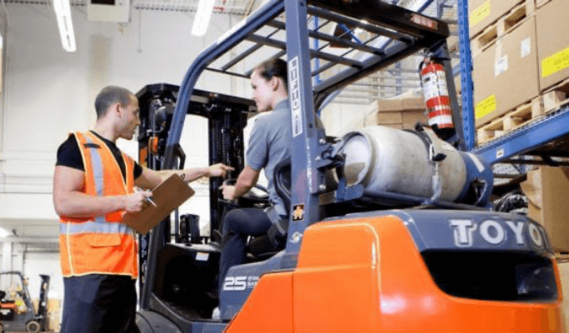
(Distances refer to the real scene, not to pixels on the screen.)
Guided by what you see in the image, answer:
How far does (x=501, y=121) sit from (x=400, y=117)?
194 centimetres

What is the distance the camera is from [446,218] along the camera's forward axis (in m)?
2.61

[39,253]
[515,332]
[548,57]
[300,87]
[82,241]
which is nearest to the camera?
[515,332]

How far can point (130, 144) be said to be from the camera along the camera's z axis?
1566 centimetres

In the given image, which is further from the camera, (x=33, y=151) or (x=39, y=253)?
(x=39, y=253)

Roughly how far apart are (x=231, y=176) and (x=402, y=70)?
3812 millimetres

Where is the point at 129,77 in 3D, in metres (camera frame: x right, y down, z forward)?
(-3.69, -2.13, 16.53)

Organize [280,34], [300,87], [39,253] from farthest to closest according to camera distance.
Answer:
[39,253], [280,34], [300,87]

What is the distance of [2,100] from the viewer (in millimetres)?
16000

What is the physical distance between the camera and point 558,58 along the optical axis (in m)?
4.44

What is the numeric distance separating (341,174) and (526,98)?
241 centimetres

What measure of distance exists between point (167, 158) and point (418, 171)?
207cm

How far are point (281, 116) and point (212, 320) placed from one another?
3.94ft

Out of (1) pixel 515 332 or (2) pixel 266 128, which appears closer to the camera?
(1) pixel 515 332

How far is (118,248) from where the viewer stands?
3.61 meters

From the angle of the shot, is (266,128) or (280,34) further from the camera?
(280,34)

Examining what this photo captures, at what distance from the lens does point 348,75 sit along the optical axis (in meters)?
4.22

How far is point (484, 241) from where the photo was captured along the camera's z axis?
2.62 meters

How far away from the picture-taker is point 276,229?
3438 mm

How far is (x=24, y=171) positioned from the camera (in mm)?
16234

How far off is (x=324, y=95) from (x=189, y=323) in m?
1.65

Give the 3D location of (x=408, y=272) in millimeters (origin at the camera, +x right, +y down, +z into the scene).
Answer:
(448, 384, 2510)

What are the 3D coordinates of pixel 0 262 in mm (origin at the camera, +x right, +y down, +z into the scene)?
(-10998, 3725, 26891)
